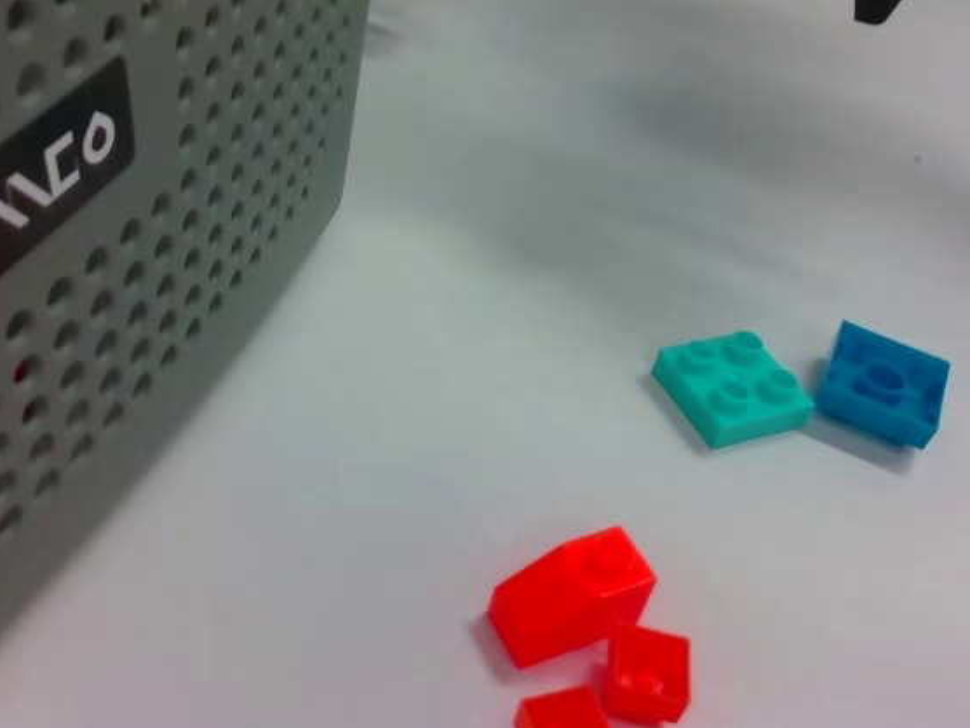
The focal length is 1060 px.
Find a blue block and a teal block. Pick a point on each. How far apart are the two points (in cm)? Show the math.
Blue block: at (887, 382), depth ≈ 30.3 cm
Teal block: at (734, 385), depth ≈ 29.1 cm
Gap across the image ≈ 4.7 cm
Depth gap = 30.3 − 29.1 = 1.2 cm
Straight-line distance = √(gap across the image² + depth gap²) = √(4.7² + 1.2²) = 4.9 cm
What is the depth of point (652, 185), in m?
0.38
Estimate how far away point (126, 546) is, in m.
0.24
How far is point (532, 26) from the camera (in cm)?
46.4
